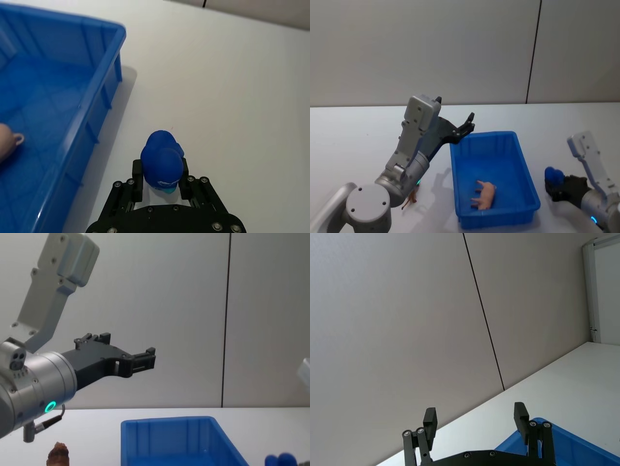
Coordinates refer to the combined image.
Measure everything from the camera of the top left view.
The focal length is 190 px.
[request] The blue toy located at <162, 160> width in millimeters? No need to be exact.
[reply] 36
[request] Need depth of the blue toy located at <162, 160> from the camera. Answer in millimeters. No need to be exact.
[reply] 132
